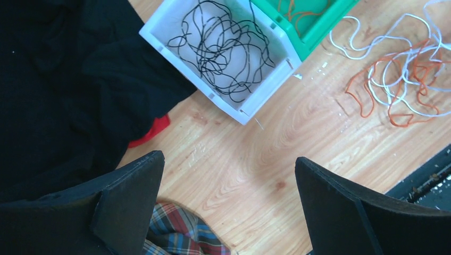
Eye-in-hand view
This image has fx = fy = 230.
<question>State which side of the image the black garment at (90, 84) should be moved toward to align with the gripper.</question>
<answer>right</answer>
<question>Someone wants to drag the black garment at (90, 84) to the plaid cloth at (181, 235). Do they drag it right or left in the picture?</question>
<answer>right</answer>
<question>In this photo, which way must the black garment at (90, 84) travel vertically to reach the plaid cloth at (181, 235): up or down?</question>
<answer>down</answer>
